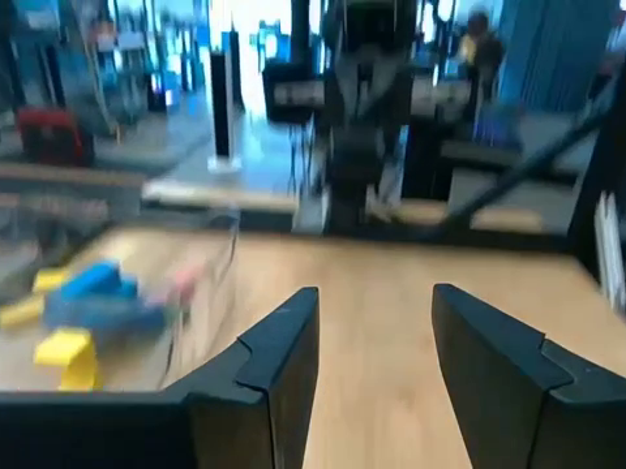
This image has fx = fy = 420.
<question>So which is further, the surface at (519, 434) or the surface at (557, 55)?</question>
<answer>The surface at (557, 55)</answer>
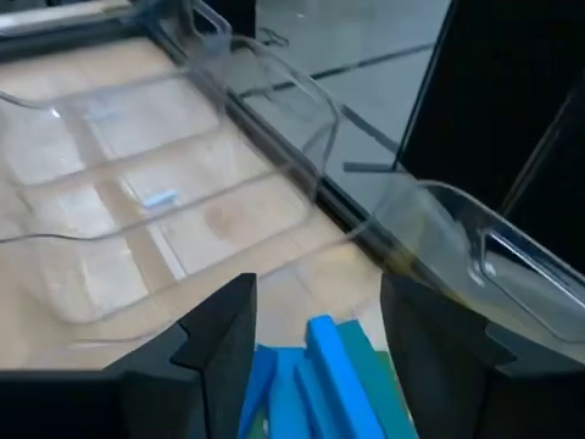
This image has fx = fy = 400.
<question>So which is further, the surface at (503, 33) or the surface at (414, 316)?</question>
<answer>The surface at (503, 33)</answer>
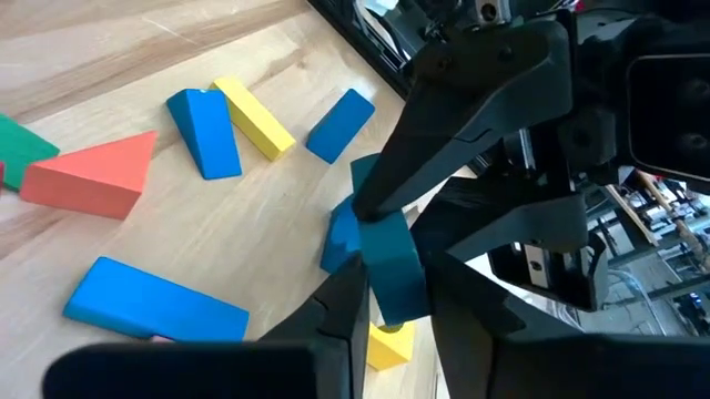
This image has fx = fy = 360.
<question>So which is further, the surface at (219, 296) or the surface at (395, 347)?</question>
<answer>The surface at (395, 347)</answer>
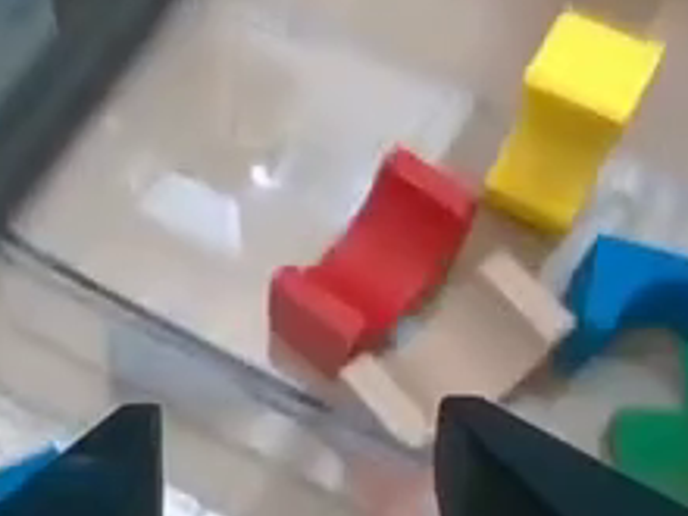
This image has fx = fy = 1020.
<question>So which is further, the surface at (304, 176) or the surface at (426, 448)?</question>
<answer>The surface at (304, 176)</answer>
